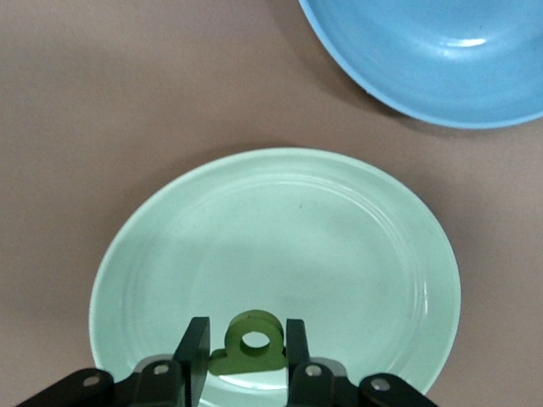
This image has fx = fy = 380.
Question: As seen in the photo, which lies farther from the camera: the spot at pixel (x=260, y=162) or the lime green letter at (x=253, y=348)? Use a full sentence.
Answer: Seen from the camera, of the spot at pixel (x=260, y=162) and the lime green letter at (x=253, y=348) the further one is the spot at pixel (x=260, y=162).

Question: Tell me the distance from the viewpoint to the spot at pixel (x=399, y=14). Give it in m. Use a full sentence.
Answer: Measured from the camera, the spot at pixel (x=399, y=14) is 0.186 m away.

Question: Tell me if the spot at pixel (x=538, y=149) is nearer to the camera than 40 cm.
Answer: yes

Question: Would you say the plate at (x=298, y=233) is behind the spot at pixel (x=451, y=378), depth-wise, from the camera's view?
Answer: no

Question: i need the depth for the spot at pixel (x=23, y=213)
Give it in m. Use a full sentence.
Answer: In this image, the depth of the spot at pixel (x=23, y=213) is roughly 0.198 m.

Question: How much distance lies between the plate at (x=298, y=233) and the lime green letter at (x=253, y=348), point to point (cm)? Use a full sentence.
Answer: The straight-line distance between the plate at (x=298, y=233) and the lime green letter at (x=253, y=348) is 7.2 cm.

